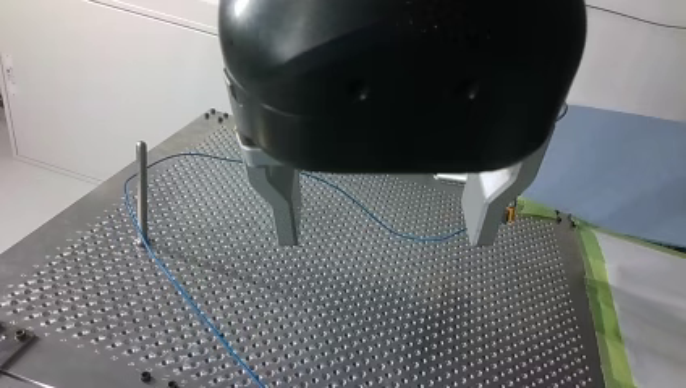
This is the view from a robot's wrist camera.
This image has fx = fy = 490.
The post near <141, 189> is at a depth of 638 millimetres.
Behind pixel <249, 311>, at a greater camera distance, sits pixel <4, 83>, by 1166 millimetres.
The estimated distance from the post near <141, 189> to pixel <662, 94> is 1218 millimetres.
The straight-line distance between pixel <665, 265> and pixel <157, 104> is 1522 millimetres.
Pixel <157, 104> appears at a camera distance of 1670 millimetres.
Pixel <665, 265> is at a depth of 954 millimetres.
Pixel <539, 301> sits 769 millimetres from the camera.
From the camera's viewpoint, the farther of pixel <13, 102> and pixel <662, 94> is pixel <13, 102>.
